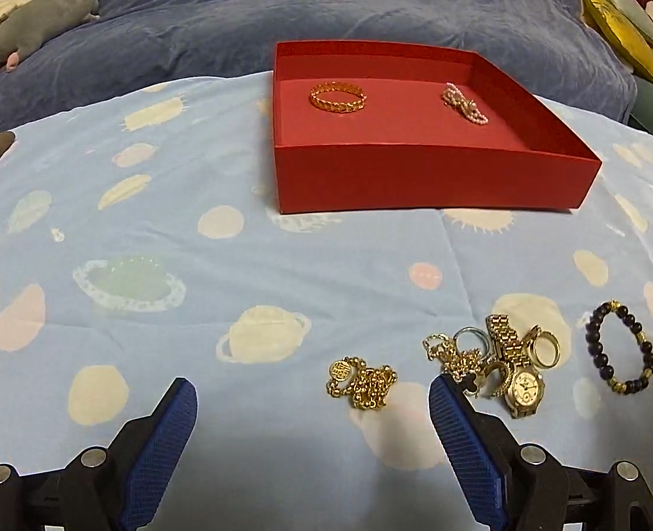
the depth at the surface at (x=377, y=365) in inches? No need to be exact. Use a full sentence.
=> In camera coordinates, the surface at (x=377, y=365) has a depth of 6 inches.
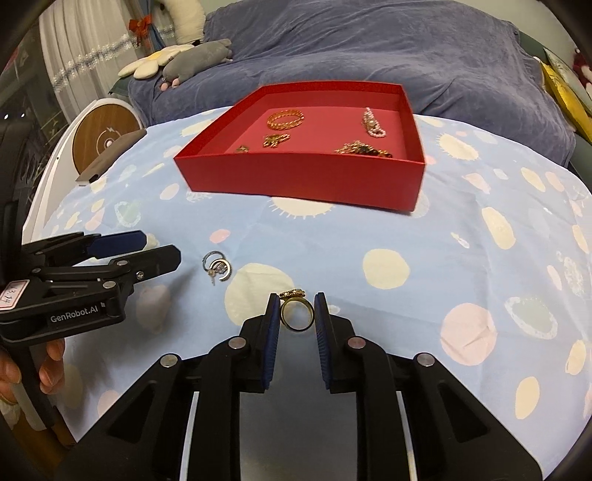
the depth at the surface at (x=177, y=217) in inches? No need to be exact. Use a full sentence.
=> In camera coordinates, the surface at (x=177, y=217) has a depth of 9 inches.
